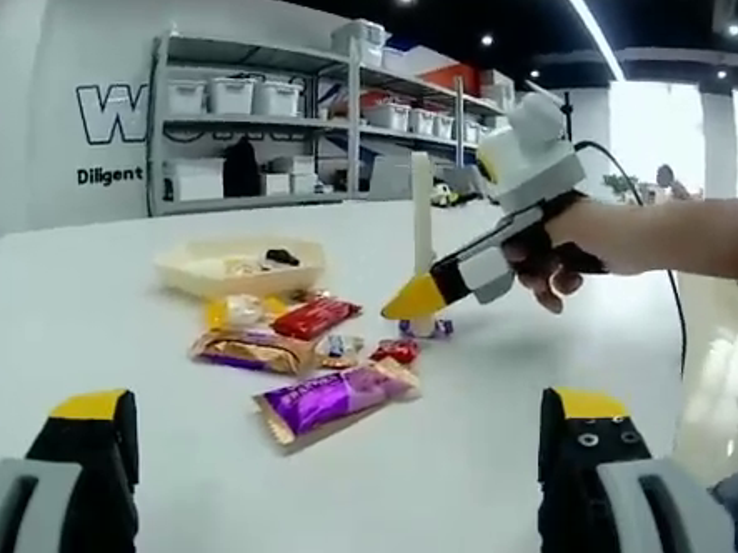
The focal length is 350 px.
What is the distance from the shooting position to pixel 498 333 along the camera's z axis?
28.6 cm

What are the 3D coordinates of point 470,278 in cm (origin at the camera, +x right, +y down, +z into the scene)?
(6.9, 0.3, 23.1)

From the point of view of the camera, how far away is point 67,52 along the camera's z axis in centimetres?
141.3

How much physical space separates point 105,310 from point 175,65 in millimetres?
2639

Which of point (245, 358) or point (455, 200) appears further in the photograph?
point (455, 200)

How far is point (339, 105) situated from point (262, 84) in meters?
1.063

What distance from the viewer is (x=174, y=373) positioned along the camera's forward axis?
0.203 m

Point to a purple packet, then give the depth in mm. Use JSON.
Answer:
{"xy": [329, 400], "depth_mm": 175}

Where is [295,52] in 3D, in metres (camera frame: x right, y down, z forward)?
(-0.526, -1.669, 2.211)

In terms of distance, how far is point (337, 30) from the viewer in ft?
8.661

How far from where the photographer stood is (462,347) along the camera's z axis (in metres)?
0.265

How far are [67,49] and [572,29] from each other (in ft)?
17.749

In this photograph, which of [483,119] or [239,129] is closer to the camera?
[239,129]

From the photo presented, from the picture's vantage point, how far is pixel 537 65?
4.372 m

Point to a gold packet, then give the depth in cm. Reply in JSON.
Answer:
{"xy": [245, 352], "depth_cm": 22.3}

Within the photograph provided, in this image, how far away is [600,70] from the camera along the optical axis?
12.510 feet

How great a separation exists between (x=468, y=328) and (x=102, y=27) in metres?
3.027

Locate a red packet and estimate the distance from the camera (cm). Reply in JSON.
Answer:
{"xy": [315, 318], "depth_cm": 27.7}

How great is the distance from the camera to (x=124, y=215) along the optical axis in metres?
2.113

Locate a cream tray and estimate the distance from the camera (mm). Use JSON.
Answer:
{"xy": [235, 277], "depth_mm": 300}
